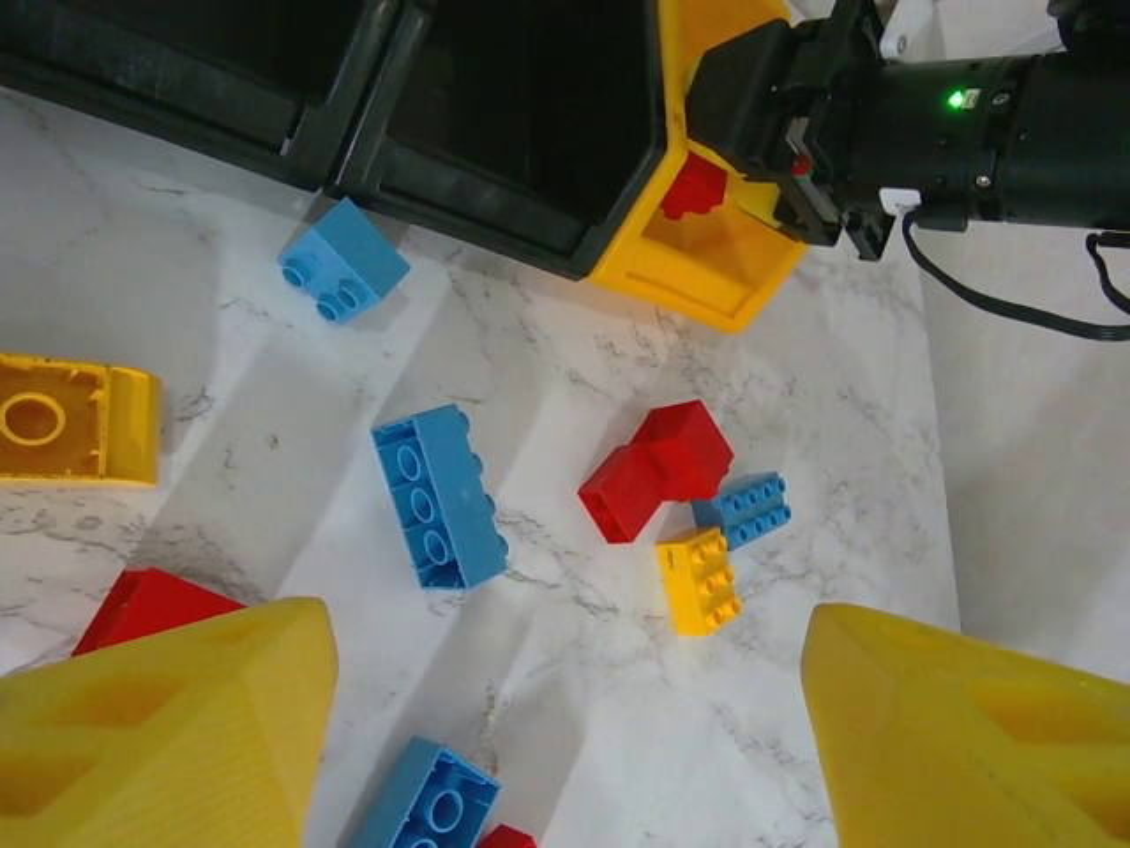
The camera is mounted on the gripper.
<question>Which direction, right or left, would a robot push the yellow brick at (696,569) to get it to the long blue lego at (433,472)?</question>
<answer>left</answer>
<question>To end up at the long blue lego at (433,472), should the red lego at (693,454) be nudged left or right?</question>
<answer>left</answer>
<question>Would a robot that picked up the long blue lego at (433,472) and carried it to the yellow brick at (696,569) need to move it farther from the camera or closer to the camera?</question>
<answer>farther</answer>
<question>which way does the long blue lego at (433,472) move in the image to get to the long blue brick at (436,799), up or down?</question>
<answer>down</answer>
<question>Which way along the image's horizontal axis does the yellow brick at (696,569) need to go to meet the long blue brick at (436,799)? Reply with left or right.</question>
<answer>left</answer>
